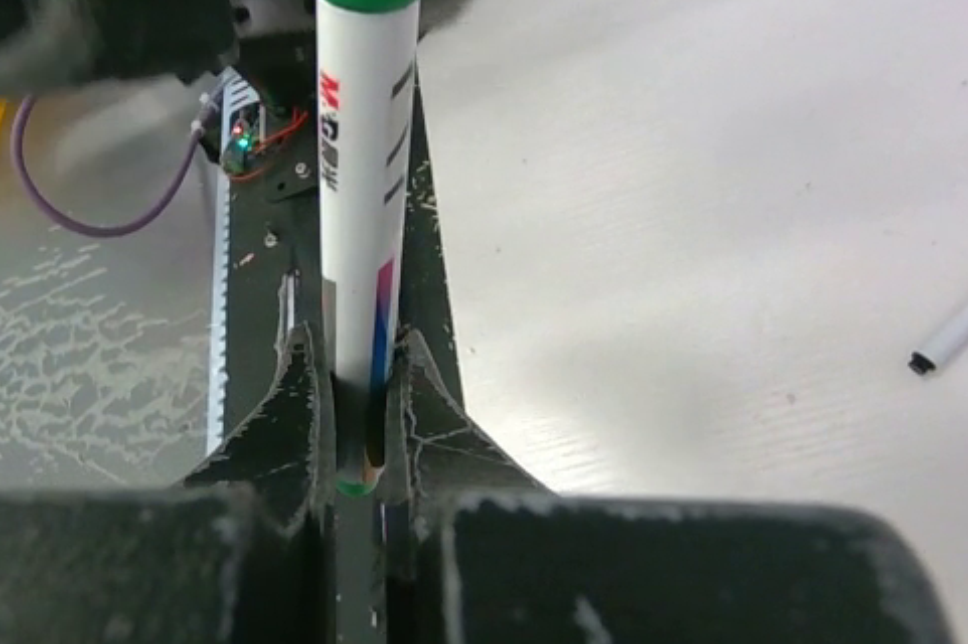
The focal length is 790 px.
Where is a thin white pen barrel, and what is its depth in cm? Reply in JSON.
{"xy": [365, 47], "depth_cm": 7.7}
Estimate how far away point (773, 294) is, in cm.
36.1
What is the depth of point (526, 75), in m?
0.493
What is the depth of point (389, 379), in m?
0.117
